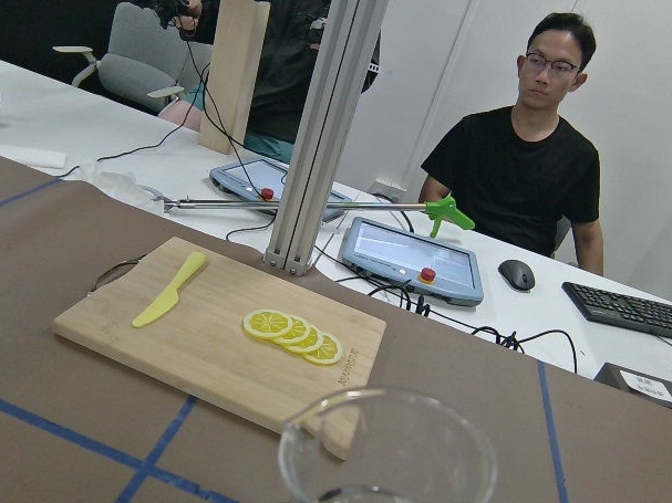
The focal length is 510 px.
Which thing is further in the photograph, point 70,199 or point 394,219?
point 394,219

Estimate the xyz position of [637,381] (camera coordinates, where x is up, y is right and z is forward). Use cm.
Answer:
(-21.7, 49.9, 84.8)

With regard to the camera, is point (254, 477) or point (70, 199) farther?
point (70, 199)

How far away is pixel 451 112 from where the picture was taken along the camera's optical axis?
2.487 meters

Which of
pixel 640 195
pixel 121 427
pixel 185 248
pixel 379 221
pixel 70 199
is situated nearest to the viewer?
pixel 121 427

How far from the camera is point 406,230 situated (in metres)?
1.259

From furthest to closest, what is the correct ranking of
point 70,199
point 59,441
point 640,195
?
1. point 640,195
2. point 70,199
3. point 59,441

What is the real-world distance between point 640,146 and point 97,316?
8.343 ft

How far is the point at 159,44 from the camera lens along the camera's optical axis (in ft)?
7.743

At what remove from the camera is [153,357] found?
1.733 feet

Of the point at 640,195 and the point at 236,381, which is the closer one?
the point at 236,381

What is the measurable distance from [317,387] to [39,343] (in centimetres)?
29.2

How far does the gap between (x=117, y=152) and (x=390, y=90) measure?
1.606 metres

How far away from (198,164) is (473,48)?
1.603 m

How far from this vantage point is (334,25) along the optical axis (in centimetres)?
60.6

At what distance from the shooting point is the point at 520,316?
107.7cm

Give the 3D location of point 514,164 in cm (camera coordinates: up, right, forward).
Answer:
(27.4, 55.8, 160.7)

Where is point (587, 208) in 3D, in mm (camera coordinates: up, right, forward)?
(136, 789, 1611)

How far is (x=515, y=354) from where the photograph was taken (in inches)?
29.59

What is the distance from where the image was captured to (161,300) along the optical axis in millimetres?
604

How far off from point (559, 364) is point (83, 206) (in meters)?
0.867

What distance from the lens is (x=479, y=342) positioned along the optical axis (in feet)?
2.475

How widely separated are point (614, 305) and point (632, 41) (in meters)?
1.575
